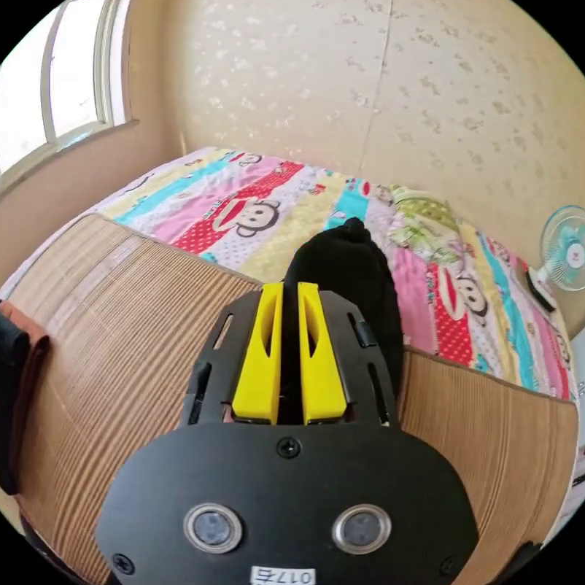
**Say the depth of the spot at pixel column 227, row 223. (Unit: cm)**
about 56.4 cm

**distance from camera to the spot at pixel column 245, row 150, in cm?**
about 98.7 cm

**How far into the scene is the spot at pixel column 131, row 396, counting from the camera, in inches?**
about 9.8 in

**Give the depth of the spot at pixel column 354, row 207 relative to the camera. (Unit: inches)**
about 26.5 in

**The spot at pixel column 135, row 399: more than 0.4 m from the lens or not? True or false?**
false

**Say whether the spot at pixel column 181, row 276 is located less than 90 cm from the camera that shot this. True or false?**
true

